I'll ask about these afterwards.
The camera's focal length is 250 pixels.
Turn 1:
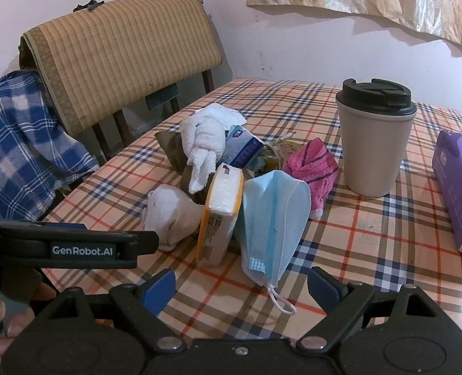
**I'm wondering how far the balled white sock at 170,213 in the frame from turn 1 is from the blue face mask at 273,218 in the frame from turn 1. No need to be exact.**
0.10 m

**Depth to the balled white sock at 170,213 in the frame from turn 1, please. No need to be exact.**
0.22 m

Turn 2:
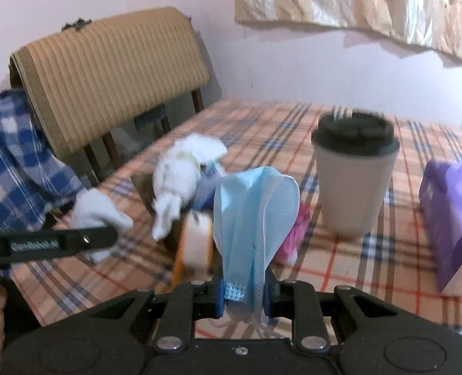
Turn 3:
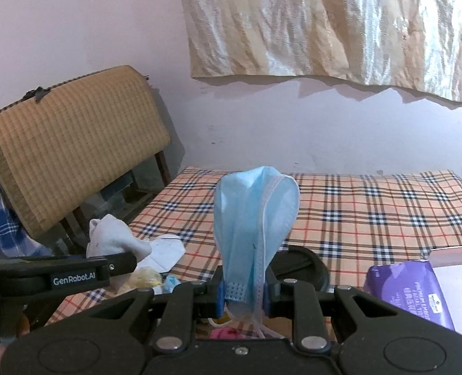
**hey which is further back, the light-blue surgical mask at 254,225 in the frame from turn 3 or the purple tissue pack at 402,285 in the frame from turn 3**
The purple tissue pack

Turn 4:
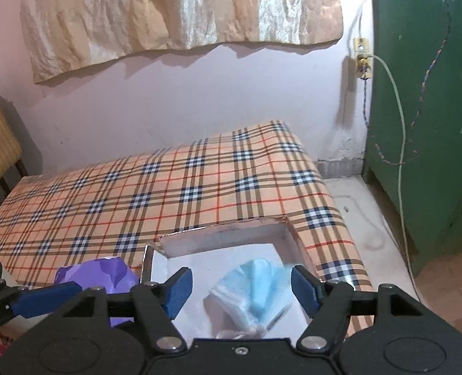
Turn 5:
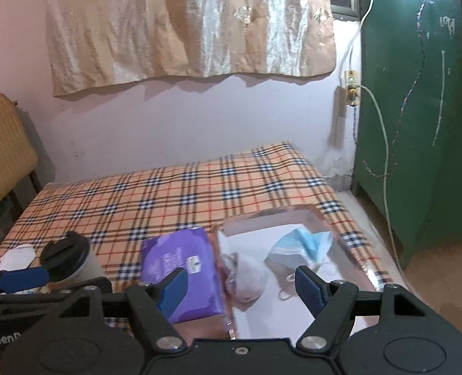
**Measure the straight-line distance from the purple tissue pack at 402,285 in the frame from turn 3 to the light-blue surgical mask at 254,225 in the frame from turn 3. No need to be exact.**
0.24 m

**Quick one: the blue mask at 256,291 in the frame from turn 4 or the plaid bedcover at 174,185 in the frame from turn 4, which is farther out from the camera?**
The plaid bedcover

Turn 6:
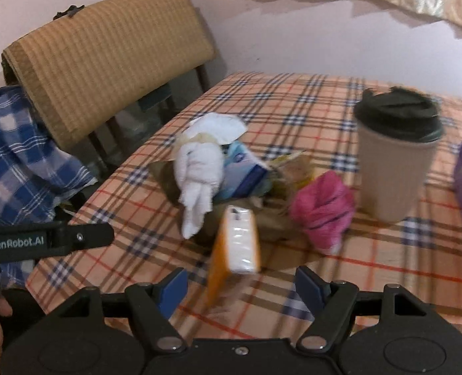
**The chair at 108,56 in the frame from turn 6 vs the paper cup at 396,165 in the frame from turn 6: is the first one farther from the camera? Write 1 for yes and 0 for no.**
1

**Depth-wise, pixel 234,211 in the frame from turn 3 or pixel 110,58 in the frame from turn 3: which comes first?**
Pixel 234,211 in the frame from turn 3

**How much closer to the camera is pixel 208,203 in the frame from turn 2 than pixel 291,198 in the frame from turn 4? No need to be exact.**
0.11 m

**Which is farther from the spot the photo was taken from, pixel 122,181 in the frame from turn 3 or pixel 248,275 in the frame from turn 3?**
Pixel 122,181 in the frame from turn 3

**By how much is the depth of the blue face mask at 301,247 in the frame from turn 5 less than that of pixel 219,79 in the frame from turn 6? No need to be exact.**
0.91 m

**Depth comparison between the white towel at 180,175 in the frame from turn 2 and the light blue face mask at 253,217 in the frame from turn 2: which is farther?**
The white towel

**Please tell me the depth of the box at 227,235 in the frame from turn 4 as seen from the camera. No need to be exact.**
0.31 m

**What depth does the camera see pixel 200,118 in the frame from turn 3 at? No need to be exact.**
1.18 m

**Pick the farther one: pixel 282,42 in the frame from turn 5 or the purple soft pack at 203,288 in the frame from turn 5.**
Pixel 282,42 in the frame from turn 5

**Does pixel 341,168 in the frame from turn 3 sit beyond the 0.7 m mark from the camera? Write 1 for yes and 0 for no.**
1

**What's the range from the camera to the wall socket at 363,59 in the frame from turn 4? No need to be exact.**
0.69 m

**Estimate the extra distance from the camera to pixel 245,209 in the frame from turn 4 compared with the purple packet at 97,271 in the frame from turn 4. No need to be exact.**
0.15 m

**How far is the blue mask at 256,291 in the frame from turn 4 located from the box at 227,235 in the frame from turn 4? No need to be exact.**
0.11 m

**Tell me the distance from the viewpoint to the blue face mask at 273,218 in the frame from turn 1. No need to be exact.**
0.18 m

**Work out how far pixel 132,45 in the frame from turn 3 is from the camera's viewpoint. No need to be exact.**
1.08 m

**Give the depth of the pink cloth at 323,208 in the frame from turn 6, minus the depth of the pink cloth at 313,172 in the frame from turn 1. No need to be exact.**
-0.03 m

